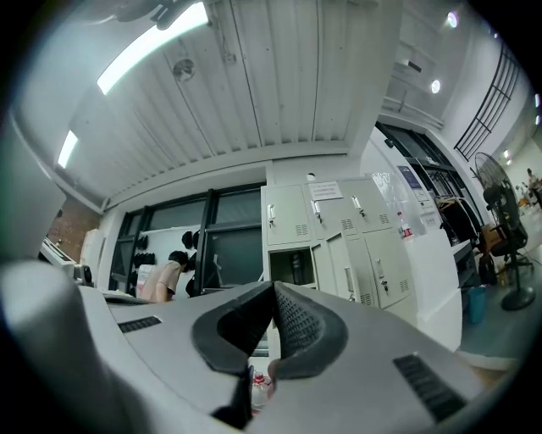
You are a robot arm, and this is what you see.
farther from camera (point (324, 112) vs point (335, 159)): Point (335, 159)
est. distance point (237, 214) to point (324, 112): 2.05 metres
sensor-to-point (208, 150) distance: 1.83 metres
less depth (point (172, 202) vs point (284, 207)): Point (284, 207)
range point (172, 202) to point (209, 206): 1.08 metres
